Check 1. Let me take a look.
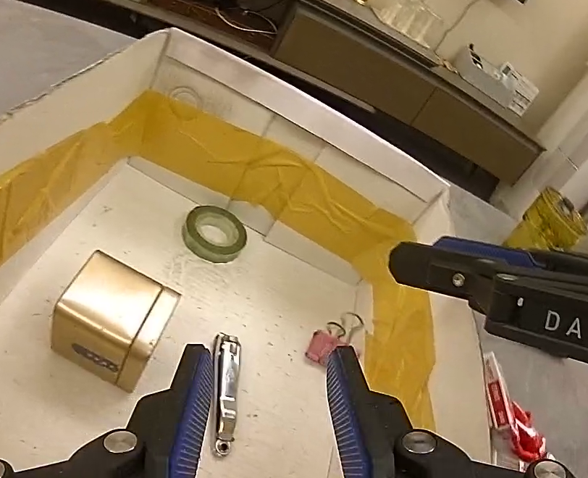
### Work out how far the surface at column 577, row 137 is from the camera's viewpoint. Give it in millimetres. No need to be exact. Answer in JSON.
{"estimate_mm": 1601}

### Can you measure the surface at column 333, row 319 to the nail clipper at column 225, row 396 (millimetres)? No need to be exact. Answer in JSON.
{"estimate_mm": 120}

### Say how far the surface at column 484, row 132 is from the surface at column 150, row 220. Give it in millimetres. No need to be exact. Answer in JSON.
{"estimate_mm": 1627}

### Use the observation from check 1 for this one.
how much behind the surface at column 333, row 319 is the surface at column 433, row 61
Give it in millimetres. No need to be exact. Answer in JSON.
{"estimate_mm": 1126}

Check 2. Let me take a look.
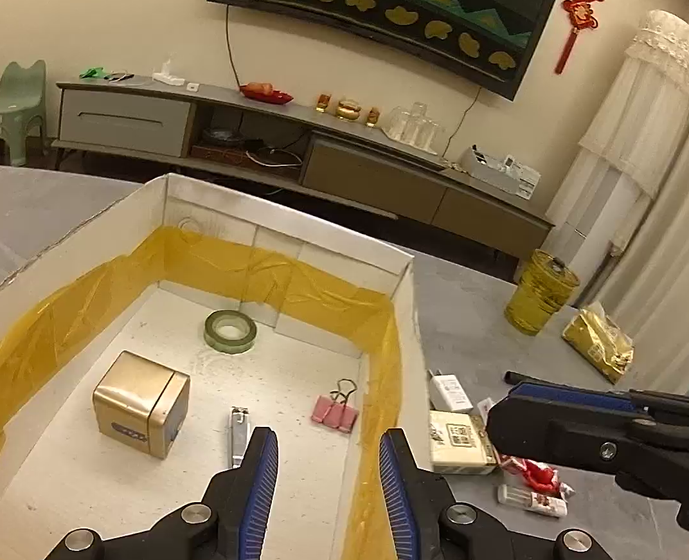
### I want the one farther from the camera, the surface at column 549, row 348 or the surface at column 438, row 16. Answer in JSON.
{"estimate": "surface at column 438, row 16"}

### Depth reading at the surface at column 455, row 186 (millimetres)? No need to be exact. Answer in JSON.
{"estimate_mm": 1606}

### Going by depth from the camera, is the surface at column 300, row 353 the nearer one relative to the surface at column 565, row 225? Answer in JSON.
{"estimate": true}

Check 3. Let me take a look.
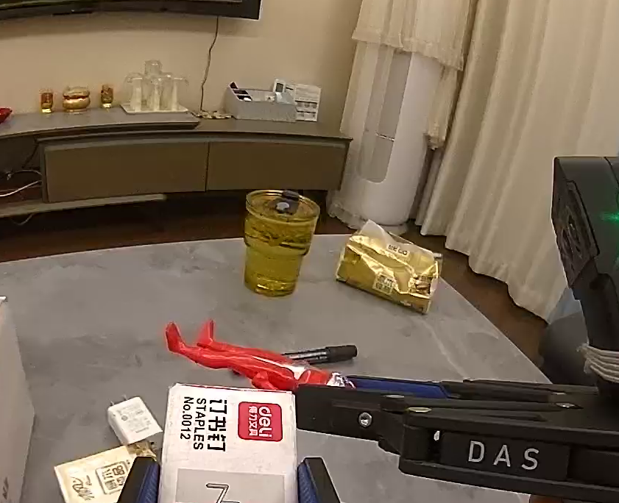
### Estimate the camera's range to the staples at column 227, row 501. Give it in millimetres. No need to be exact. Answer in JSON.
{"estimate_mm": 100}

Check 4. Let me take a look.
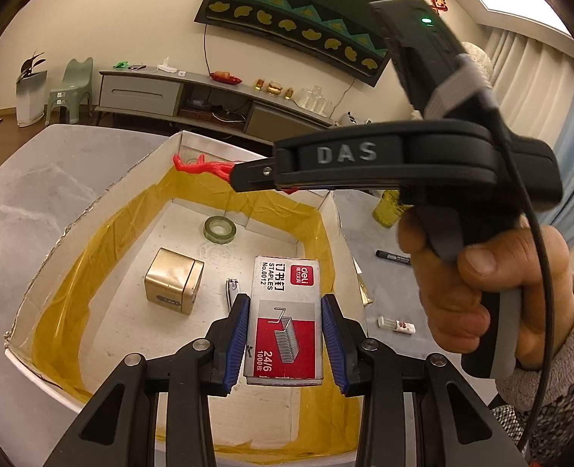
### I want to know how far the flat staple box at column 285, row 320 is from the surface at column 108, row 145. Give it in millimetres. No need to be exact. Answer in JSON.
{"estimate_mm": 536}

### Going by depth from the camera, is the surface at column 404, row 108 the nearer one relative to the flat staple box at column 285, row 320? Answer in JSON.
{"estimate": false}

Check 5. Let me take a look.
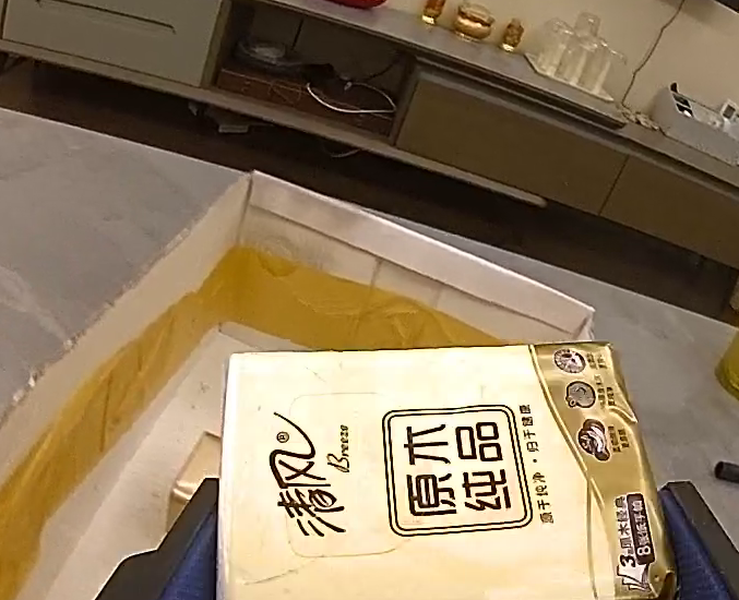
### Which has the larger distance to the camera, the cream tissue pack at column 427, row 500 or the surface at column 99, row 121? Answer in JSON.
{"estimate": "surface at column 99, row 121"}

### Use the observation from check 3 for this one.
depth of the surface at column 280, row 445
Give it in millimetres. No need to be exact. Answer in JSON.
{"estimate_mm": 117}

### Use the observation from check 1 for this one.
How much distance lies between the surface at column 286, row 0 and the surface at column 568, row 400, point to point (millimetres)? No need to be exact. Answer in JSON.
{"estimate_mm": 1588}

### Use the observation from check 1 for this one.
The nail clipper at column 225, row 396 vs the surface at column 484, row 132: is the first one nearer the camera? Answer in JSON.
{"estimate": true}

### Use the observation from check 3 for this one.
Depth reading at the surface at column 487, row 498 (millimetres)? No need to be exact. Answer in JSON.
{"estimate_mm": 340}

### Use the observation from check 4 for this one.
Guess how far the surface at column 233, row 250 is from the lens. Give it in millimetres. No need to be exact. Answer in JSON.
{"estimate_mm": 325}

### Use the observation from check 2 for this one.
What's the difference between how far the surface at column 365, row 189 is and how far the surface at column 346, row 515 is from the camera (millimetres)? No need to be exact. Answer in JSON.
{"estimate_mm": 1352}

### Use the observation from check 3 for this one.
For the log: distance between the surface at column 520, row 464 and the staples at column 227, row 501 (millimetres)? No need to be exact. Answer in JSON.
{"estimate_mm": 79}

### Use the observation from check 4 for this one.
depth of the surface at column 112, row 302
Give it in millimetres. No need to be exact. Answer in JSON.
{"estimate_mm": 195}

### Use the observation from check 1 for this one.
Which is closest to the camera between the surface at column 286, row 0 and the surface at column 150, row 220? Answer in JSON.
{"estimate": "surface at column 150, row 220"}

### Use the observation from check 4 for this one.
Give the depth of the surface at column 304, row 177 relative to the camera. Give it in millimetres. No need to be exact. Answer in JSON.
{"estimate_mm": 84}

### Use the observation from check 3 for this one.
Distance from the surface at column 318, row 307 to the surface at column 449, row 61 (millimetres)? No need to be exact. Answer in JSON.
{"estimate_mm": 1588}

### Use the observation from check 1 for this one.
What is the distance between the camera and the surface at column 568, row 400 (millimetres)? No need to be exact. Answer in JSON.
{"estimate_mm": 421}

